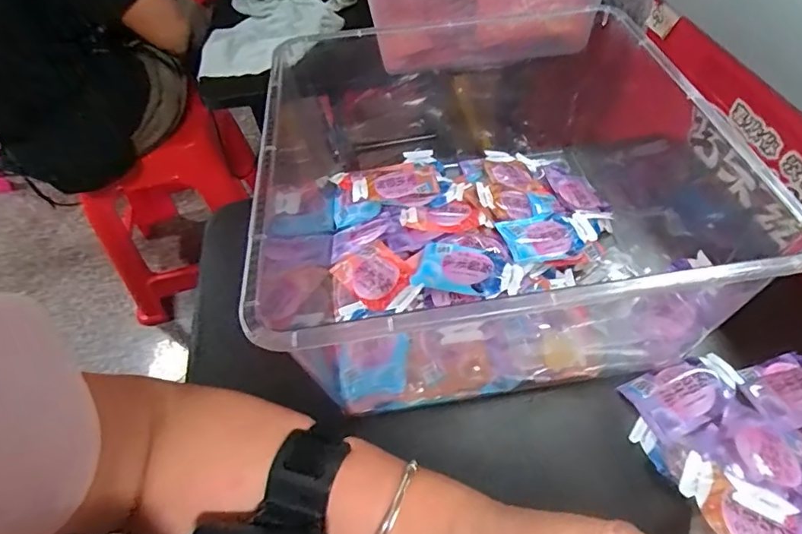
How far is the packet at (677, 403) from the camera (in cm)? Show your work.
Edge pixels: (640, 416), (737, 373)
True span ≈ 7.4 cm
Apparent span = √((737 - 640)² + (416 - 373)²) = 106 px
Focal length ≈ 500 px
Distance = focal length · true span / apparent span = 500 · 7.4 / 106 = 34.9 cm
